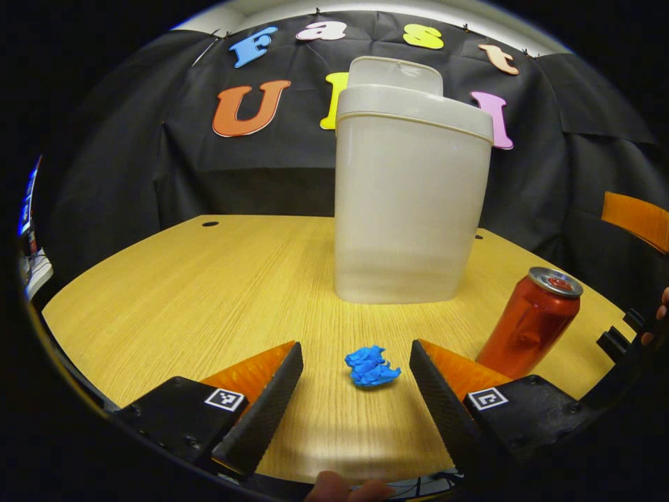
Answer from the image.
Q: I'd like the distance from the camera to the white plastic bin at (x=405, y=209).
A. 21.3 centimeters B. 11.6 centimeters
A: A. 21.3 centimeters
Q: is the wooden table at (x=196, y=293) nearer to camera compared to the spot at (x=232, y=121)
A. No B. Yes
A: B. Yes
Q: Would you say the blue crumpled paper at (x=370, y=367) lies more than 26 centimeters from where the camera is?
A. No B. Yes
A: A. No
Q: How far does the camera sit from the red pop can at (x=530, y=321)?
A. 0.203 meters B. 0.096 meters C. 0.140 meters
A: B. 0.096 meters
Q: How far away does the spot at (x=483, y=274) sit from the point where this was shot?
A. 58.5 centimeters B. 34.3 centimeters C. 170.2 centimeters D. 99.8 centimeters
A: B. 34.3 centimeters
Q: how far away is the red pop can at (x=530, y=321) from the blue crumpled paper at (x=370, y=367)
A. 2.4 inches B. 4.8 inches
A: B. 4.8 inches
